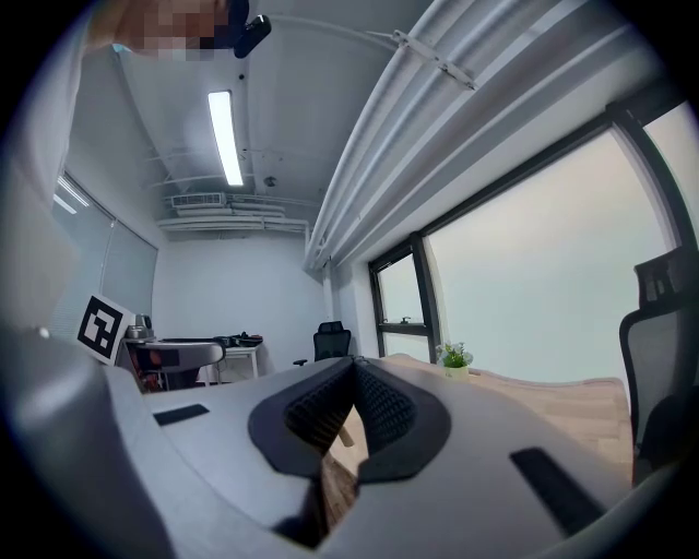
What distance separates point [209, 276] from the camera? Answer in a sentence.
The distance between the camera and point [209, 276] comes out to 2.34 m.

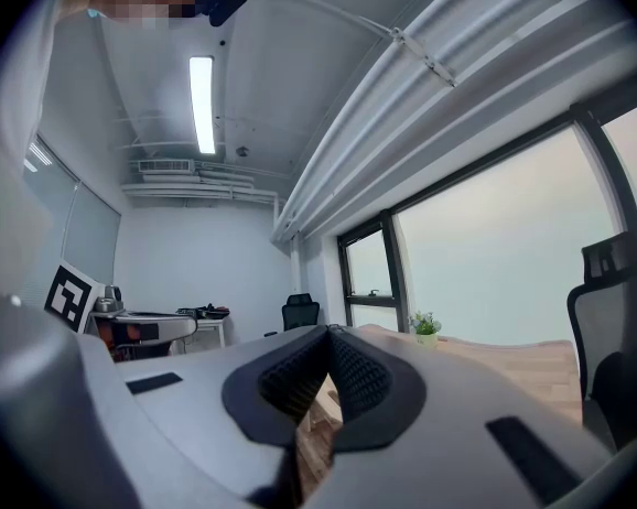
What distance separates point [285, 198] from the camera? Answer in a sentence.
The distance between the camera and point [285, 198] comes out to 2.95 m.

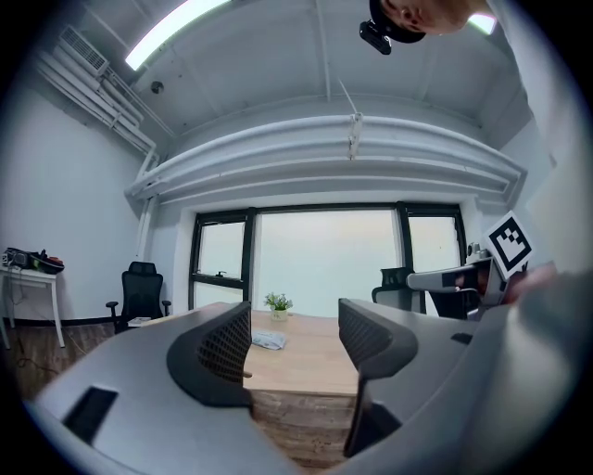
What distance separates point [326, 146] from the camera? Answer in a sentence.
The distance between the camera and point [326, 146] comes out to 0.93 m.

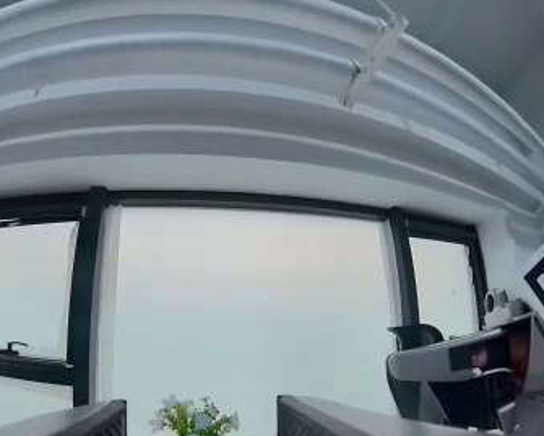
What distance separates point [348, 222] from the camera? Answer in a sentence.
The distance between the camera and point [348, 222] comes out to 1.49 m.

